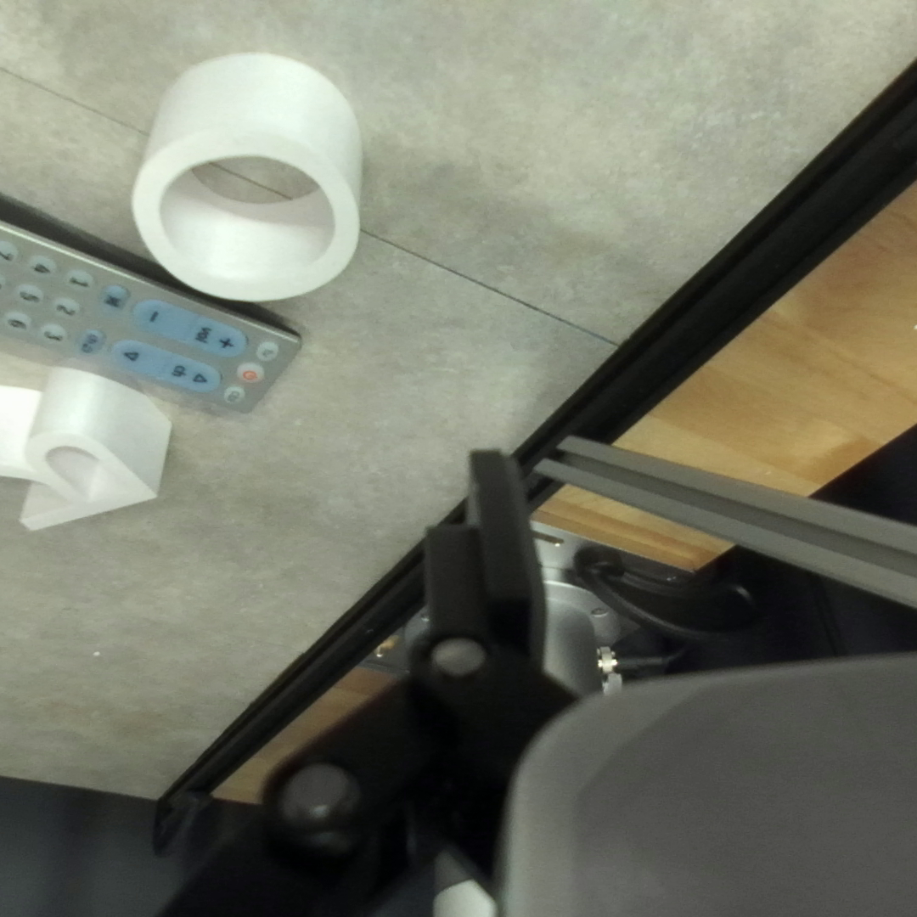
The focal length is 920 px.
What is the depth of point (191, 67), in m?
0.275
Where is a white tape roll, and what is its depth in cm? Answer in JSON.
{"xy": [253, 106], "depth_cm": 25.4}
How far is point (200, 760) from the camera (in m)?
0.705
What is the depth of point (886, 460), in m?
0.431
